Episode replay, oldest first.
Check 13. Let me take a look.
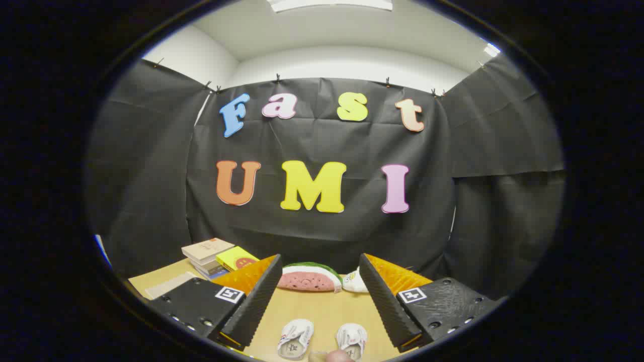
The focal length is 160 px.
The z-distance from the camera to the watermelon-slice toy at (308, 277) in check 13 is 53.7cm.
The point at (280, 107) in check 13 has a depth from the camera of 91.3cm.
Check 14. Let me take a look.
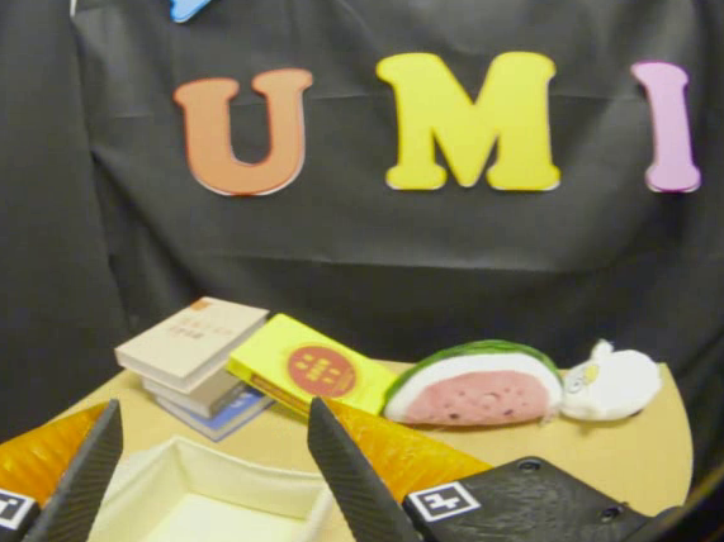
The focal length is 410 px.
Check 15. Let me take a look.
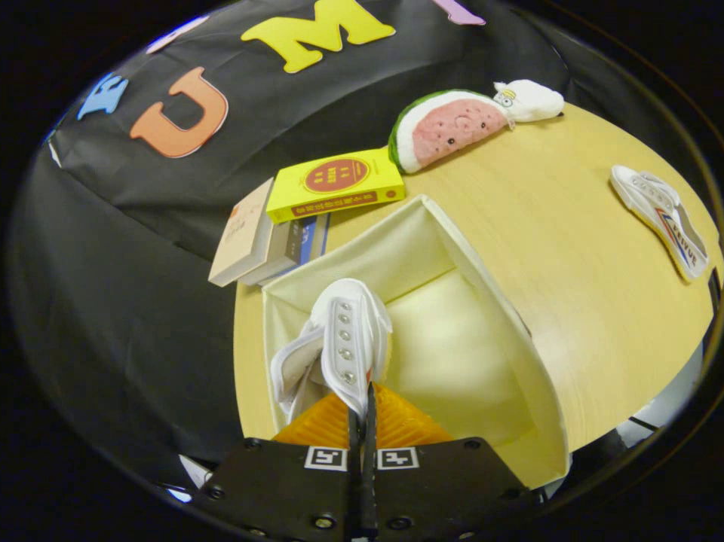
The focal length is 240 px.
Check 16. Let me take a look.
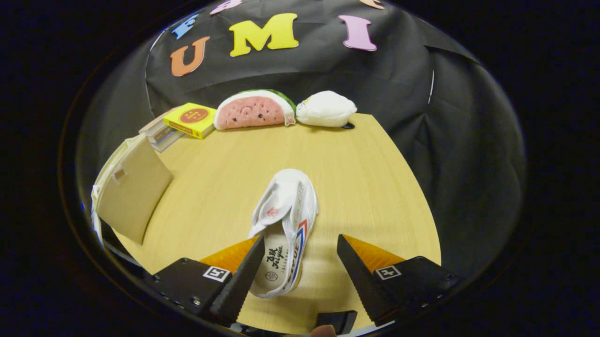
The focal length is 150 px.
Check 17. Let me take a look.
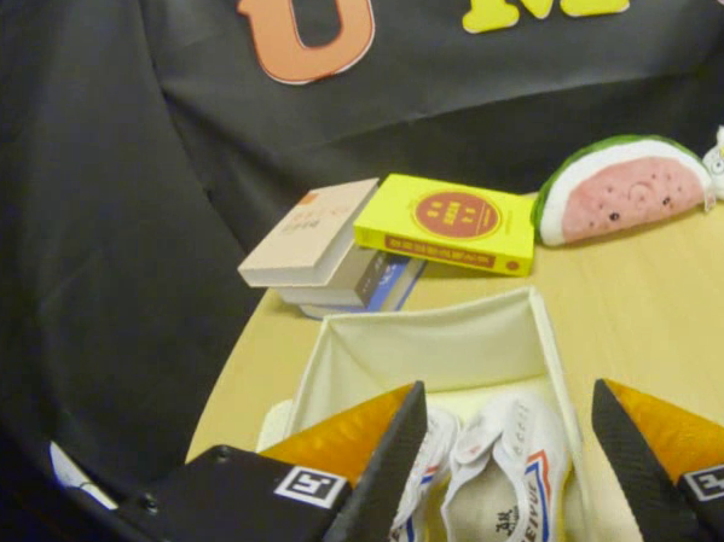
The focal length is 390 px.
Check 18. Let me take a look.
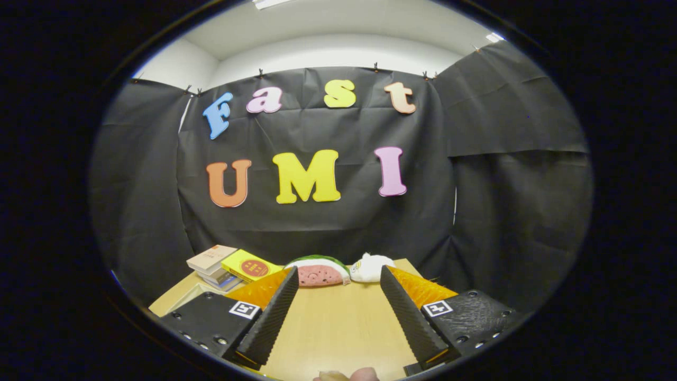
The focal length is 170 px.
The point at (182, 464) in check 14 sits 39.0cm from the camera.
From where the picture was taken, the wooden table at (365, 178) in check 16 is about 30.8cm away.
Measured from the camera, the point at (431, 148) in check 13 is 82.5cm away.
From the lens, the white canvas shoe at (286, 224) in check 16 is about 17.8cm away.
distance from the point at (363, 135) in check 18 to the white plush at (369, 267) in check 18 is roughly 75.4cm
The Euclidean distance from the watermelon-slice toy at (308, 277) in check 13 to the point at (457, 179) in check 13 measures 103.3cm.
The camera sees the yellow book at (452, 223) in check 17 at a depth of 56.0cm.
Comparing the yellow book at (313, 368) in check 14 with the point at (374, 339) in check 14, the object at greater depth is the point at (374, 339) in check 14.
